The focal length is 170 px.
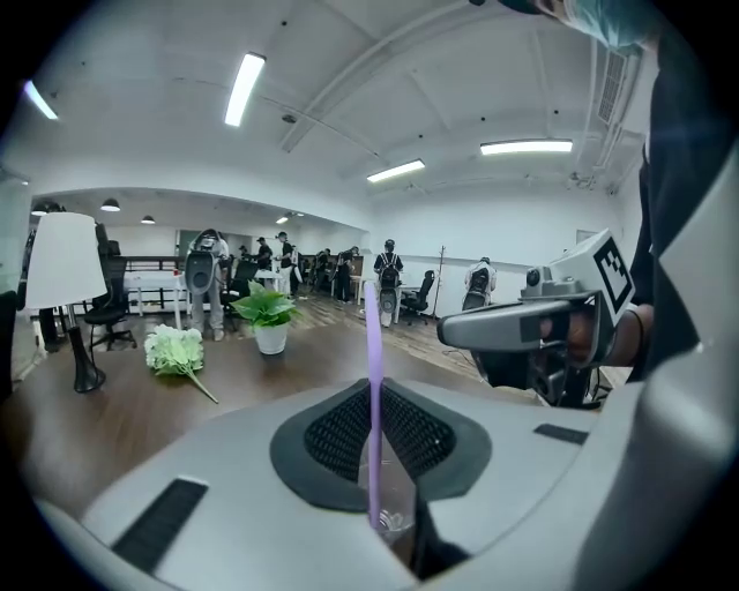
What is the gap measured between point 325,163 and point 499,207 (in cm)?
385.6

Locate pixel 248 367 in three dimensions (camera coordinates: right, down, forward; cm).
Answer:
(-32.8, 19.7, 38.8)

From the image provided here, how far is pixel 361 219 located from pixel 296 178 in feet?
6.576

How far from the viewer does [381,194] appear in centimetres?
452.4

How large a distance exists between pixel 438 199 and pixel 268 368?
4.385m

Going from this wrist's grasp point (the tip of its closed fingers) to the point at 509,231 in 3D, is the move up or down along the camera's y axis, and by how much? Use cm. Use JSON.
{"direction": "up", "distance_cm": 126.7}

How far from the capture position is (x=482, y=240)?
122.92 inches

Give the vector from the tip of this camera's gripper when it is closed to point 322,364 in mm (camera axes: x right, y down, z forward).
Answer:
(-150, 149, 361)

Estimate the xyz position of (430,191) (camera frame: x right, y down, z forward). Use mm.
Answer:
(1373, -2447, 3680)

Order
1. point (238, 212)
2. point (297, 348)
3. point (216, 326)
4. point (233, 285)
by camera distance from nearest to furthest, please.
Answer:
point (297, 348) < point (216, 326) < point (233, 285) < point (238, 212)

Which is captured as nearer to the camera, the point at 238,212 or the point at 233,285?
the point at 233,285

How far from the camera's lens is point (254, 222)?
4385 millimetres

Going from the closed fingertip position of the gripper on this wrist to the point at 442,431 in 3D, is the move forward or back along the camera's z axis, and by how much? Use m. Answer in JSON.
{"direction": "back", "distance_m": 0.055}

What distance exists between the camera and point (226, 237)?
12.954 feet

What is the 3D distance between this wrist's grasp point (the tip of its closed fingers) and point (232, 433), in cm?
8.9

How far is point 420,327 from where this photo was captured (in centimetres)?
341.3

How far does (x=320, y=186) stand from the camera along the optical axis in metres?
3.554

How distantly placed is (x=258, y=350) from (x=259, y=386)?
0.182 m

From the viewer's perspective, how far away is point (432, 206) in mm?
3707

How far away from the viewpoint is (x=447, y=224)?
11.618 ft

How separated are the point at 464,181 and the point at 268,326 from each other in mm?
4149

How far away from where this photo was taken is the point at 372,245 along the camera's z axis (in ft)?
16.101

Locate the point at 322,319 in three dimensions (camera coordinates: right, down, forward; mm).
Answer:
(-941, 482, 3239)

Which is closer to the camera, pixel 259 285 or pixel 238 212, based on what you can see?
pixel 259 285

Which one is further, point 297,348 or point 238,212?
point 238,212

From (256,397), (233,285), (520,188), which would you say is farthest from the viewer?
(520,188)

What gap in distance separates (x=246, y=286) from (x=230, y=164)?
7.778 ft
